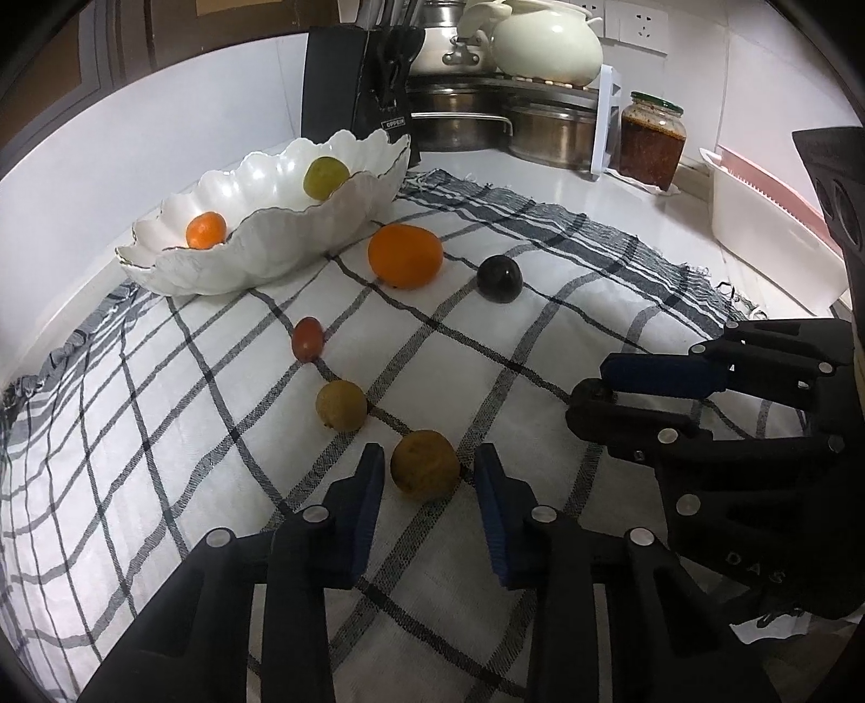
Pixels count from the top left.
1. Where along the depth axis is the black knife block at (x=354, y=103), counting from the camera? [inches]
approx. 11.0 inches
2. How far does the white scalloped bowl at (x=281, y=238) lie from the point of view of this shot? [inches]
approx. 6.7 inches
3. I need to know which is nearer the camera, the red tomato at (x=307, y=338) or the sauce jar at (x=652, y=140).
the red tomato
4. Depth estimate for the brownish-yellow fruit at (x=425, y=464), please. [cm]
approx. 11.0 centimetres
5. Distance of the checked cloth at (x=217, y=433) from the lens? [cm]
approx. 14.5 centimetres
